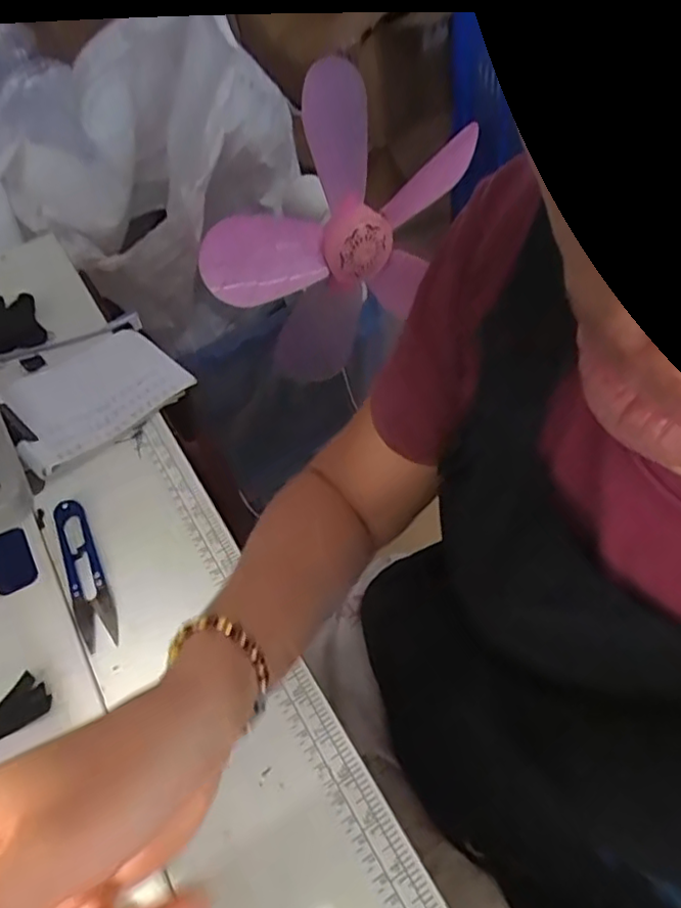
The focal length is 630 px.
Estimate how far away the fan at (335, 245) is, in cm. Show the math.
Endpoints: (354, 64), (235, 307)
Actual size: about 25.8 cm
Size in the image = sqrt((354 - 235)^2 + (307 - 64)^2) = 271 px
Distance = focal length * actual size / size in the image = 630 * 25.8 / 271 = 60.0 cm
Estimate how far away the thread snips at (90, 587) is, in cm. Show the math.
Endpoints: (55, 507), (95, 653)
Actual size: about 10.7 cm
Size in the image = sqrt((95 - 55)^2 + (653 - 507)^2) = 151 px
Distance = focal length * actual size / size in the image = 630 * 10.7 / 151 = 44.6 cm
